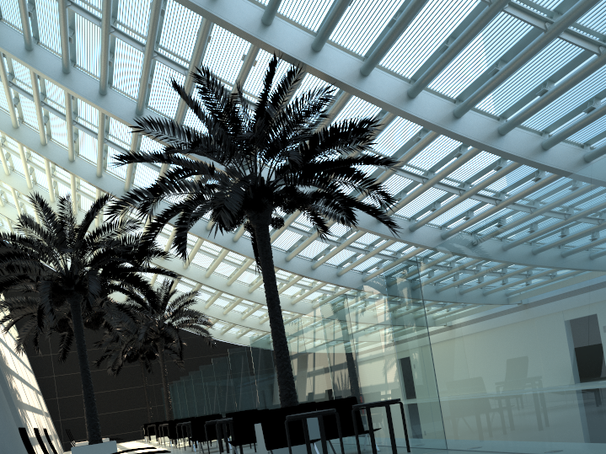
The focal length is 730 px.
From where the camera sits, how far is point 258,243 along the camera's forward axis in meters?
13.1

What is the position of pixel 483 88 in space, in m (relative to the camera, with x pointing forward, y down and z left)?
(13.22, -2.31, -3.09)

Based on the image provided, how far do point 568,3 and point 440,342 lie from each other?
5427 mm

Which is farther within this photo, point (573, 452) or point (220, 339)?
point (220, 339)

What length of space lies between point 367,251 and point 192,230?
19.5ft

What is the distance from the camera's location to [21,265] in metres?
16.5

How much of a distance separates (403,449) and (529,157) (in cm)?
667

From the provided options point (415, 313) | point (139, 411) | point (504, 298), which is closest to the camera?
point (504, 298)

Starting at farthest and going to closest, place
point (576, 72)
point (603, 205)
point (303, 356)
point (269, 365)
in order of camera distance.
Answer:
point (269, 365)
point (303, 356)
point (576, 72)
point (603, 205)

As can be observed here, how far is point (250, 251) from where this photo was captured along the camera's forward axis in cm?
2517

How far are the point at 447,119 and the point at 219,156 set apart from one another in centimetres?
449

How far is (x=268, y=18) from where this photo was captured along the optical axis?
13381 millimetres

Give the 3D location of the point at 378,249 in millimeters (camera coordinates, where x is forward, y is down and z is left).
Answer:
(22329, 698, -2256)

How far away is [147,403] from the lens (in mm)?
37786

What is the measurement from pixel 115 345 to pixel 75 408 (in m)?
12.4

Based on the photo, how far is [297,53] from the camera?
13.6 metres

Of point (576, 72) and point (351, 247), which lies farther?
point (351, 247)

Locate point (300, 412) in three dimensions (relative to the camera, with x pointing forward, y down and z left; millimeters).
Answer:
(11260, 2891, 40)

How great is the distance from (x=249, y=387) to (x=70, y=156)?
9502 millimetres

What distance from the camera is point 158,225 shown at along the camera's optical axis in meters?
13.5

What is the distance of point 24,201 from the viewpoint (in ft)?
107

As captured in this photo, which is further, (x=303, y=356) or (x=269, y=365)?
(x=269, y=365)

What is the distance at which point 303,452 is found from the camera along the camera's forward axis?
11.8 m
